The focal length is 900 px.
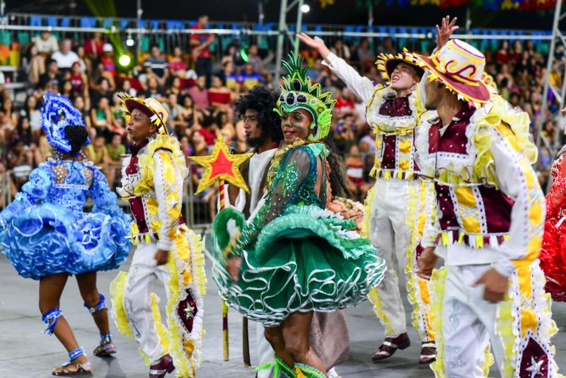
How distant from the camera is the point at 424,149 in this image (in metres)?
4.58

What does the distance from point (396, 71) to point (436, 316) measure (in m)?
2.95

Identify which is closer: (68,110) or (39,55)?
(68,110)

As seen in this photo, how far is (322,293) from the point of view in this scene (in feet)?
15.8

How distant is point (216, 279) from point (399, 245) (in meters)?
2.47

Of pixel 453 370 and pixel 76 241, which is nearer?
pixel 453 370

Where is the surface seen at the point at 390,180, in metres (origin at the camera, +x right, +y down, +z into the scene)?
(0.85, -0.07, 7.12)

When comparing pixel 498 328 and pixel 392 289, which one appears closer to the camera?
pixel 498 328

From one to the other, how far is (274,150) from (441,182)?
6.40 feet

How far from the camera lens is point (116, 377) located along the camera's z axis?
6.48 m

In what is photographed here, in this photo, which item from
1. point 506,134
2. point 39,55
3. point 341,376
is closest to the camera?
point 506,134

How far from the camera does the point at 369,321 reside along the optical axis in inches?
327

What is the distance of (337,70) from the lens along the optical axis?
7551 millimetres

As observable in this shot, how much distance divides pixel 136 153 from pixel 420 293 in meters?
2.41

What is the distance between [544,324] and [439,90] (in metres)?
1.25

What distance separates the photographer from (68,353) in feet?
22.9

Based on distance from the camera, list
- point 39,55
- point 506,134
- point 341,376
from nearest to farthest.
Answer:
point 506,134 < point 341,376 < point 39,55

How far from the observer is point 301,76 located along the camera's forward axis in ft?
17.4

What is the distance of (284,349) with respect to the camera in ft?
16.5

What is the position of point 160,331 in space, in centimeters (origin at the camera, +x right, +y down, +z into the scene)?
(-84, 98, 617)

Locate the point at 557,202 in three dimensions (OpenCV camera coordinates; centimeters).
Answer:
(210, 10, 690)

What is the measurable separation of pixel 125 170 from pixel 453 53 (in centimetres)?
264

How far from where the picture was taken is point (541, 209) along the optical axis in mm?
4145
